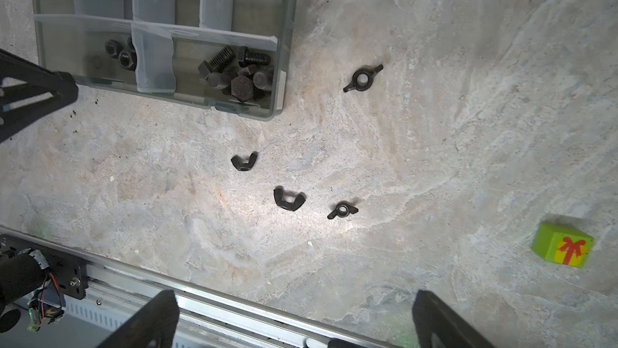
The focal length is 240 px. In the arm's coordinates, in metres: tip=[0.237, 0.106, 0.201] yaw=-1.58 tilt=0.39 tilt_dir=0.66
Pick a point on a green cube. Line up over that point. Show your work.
Green cube: pixel (563, 244)
Spot straight below the gripper: (338, 179)
Offset right in the image ≈ 0.205 m
Offset up in the image ≈ -0.038 m
Image right, in the arm's axes = (cos(yaw), sin(yaw)) = (cos(-1.58), sin(-1.58)) = (-0.009, -1.000)
Image up, in the arm's axes = (-sin(yaw), cos(yaw)) = (1.000, -0.009)
Move = offset right * image right + offset up * image up = 0.205 * (-0.009, -1.000) + (-0.038) * (1.000, -0.009) = (-0.040, -0.205) m
Goal = tip + move = (0.237, 0.106) + (-0.040, -0.205) = (0.197, -0.099) m
Distance to move = sqrt((-0.040)^2 + (-0.205)^2) = 0.209 m
Lined up before the move (within 0.02 m)? 0.209 >= 0.02, so no
